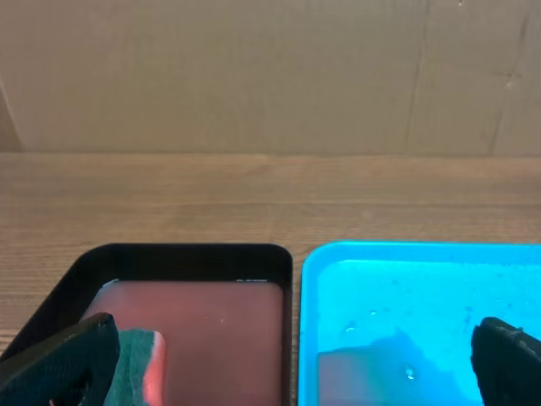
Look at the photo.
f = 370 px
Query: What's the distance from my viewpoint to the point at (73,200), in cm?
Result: It's about 50.8 centimeters away.
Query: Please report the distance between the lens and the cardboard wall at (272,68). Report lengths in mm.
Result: It's about 565 millimeters away.
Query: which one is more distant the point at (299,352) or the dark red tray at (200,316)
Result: The dark red tray at (200,316) sits farther back.
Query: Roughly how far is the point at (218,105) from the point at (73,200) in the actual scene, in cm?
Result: Straight line: 25.4 centimeters.
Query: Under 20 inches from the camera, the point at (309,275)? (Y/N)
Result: Y
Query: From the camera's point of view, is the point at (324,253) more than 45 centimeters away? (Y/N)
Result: N
